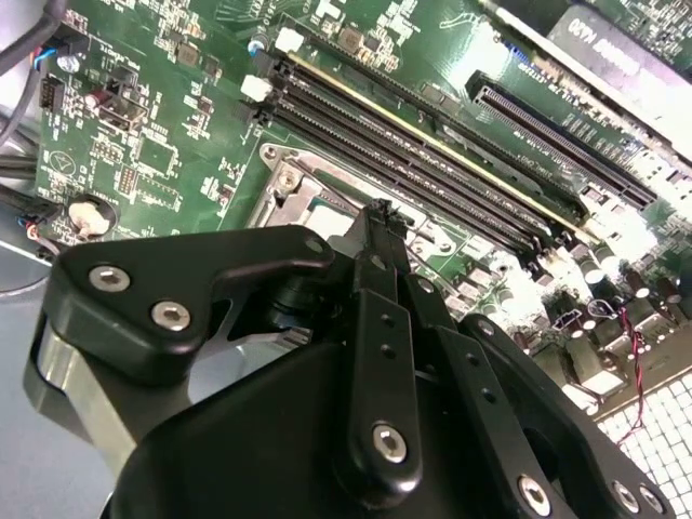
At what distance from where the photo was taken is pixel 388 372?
0.078m

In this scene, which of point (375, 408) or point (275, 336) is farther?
point (275, 336)

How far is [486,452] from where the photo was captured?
7.0 centimetres

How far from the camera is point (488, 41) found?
154 millimetres

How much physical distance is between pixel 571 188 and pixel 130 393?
0.606 feet

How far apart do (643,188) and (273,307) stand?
16.0 cm

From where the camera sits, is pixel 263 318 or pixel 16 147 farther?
pixel 16 147

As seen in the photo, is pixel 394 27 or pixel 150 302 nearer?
pixel 150 302

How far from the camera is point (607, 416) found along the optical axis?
21.9 cm

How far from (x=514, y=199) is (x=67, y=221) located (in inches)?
8.76

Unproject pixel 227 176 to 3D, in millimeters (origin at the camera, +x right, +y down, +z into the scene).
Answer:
(-54, -37, 198)

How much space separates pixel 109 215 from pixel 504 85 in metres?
0.192

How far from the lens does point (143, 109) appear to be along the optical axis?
7.14 inches

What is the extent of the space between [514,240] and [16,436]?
38.6cm

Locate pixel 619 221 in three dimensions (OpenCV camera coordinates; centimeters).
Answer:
(12.4, -1.6, 19.2)

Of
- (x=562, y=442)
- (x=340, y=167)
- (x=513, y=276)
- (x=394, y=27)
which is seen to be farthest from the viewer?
(x=513, y=276)

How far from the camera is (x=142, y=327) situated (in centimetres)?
6.6

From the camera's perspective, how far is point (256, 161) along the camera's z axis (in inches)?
7.54

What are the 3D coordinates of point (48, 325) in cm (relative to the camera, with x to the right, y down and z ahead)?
(-5.0, 1.2, 7.1)

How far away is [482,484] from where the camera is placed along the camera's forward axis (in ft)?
0.221

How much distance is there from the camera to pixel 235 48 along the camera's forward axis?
16.3 cm

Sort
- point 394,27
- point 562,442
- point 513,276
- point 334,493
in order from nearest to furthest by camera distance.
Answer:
point 334,493 → point 562,442 → point 394,27 → point 513,276

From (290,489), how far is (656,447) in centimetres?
20.7
